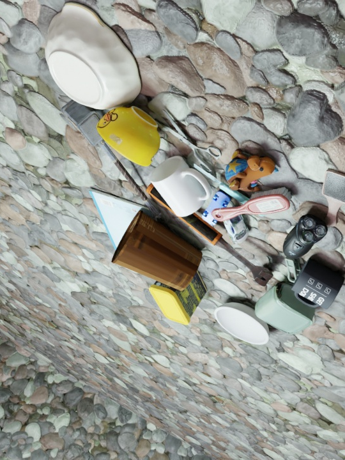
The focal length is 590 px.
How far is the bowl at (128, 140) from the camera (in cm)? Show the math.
Opposite edges: (103, 115), (157, 152)
True size ~ 11.6 cm
Apparent size = sqrt((157 - 103)**2 + (152 - 115)**2) = 65 px
Depth = focal length * true size / apparent size = 590 * 11.6 / 65 = 105.3 cm
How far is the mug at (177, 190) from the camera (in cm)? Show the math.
Opposite edges: (163, 161), (199, 209)
True size ~ 11.3 cm
Apparent size = sqrt((199 - 163)**2 + (209 - 161)**2) = 60 px
Depth = focal length * true size / apparent size = 590 * 11.3 / 60 = 111.1 cm
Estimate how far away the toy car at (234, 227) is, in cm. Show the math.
Opposite edges: (232, 218), (242, 242)
True size ~ 5.1 cm
Apparent size = sqrt((242 - 232)**2 + (242 - 218)**2) = 26 px
Depth = focal length * true size / apparent size = 590 * 5.1 / 26 = 115.7 cm
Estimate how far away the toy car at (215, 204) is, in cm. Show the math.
Opposite edges: (225, 193), (206, 222)
True size ~ 6.9 cm
Apparent size = sqrt((225 - 206)**2 + (222 - 193)**2) = 35 px
Depth = focal length * true size / apparent size = 590 * 6.9 / 35 = 116.3 cm
